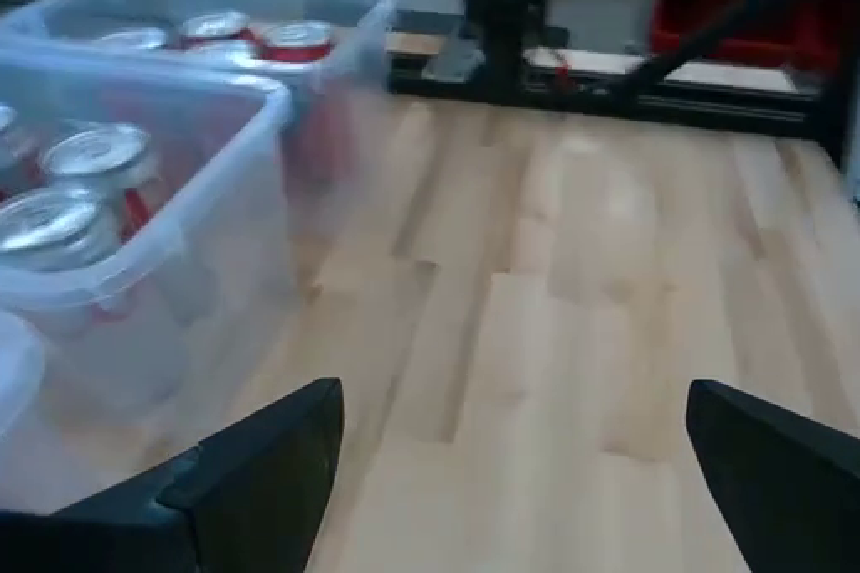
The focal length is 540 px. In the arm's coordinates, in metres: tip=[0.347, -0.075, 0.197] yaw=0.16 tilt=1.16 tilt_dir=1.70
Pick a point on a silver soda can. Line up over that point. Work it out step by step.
Silver soda can: pixel (49, 233)
Where the gripper would land: below the picture
Offset right in the picture ≈ -0.210 m
Offset up in the picture ≈ 0.145 m
Picture right, in the arm's axes = (cos(yaw), sin(yaw)) = (cos(0.16), sin(0.16)) = (0.987, 0.159)
Picture up, in the arm's axes = (-sin(yaw), cos(yaw)) = (-0.159, 0.987)
Move = offset right · picture right + offset up · picture up = -0.210 · (0.987, 0.159) + 0.145 · (-0.159, 0.987) = (-0.230, 0.110) m
Goal = tip + move = (0.347, -0.075) + (-0.230, 0.110) = (0.117, 0.035) m
Length of the move = √((-0.230)² + 0.110²) = 0.255 m
Lined up before moving (within 0.02 m)? 0.255 ≥ 0.02, so no
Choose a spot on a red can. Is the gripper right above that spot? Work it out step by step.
Red can: pixel (299, 42)
Where the gripper would land: below the picture
Offset right in the picture ≈ -0.144 m
Offset up in the picture ≈ 0.393 m
Picture right, in the arm's axes = (cos(yaw), sin(yaw)) = (cos(0.16), sin(0.16)) = (0.987, 0.159)
Picture up, in the arm's axes = (-sin(yaw), cos(yaw)) = (-0.159, 0.987)
Move = offset right · picture right + offset up · picture up = -0.144 · (0.987, 0.159) + 0.393 · (-0.159, 0.987) = (-0.205, 0.365) m
Goal = tip + move = (0.347, -0.075) + (-0.205, 0.365) = (0.142, 0.290) m
Length of the move = √((-0.205)² + 0.365²) = 0.419 m
Lined up (within 0.02 m)? 0.419 ≥ 0.02, so no
